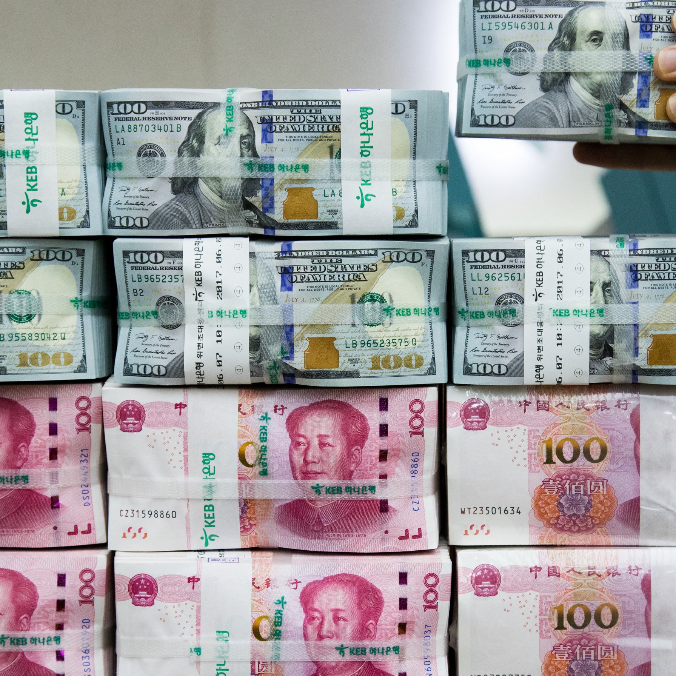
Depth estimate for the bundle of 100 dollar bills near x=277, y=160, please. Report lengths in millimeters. 583
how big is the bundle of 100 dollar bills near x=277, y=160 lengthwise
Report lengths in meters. 0.153
